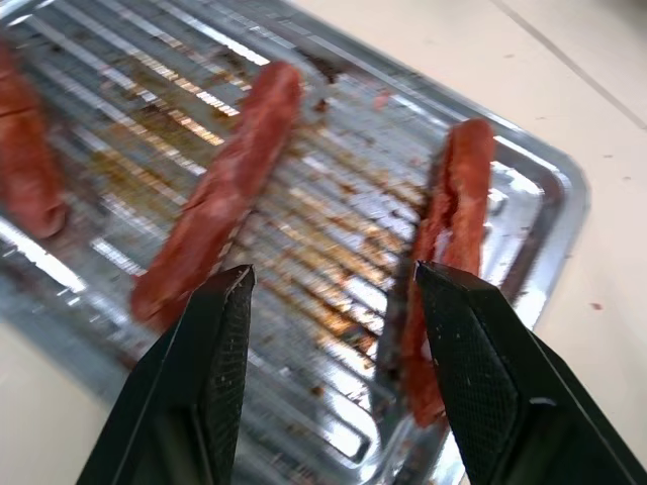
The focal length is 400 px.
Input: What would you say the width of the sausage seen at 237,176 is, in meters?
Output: 0.019 meters
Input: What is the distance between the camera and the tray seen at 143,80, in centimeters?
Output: 16.9 centimeters
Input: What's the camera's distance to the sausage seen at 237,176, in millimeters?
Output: 136 millimeters
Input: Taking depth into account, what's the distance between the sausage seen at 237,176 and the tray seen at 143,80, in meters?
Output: 0.075 meters
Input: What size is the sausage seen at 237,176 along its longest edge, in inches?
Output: 4.3 inches
